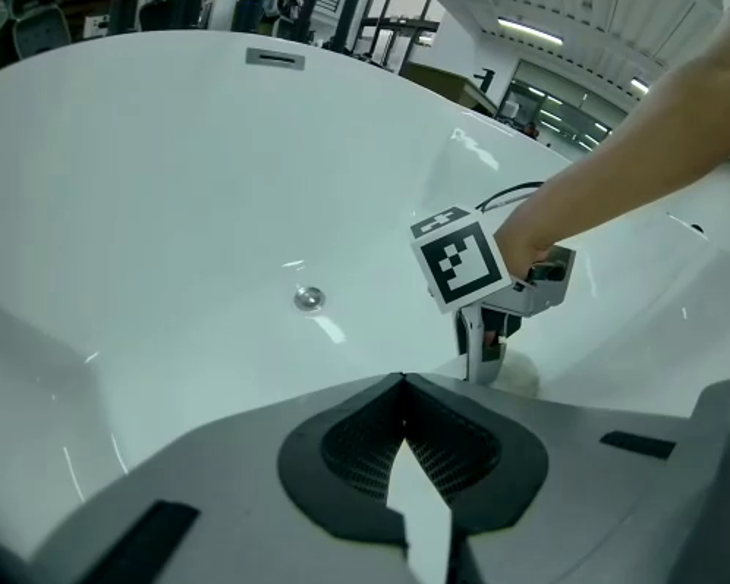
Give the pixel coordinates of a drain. 310,298
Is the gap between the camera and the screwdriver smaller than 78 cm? Can't see any screwdriver.
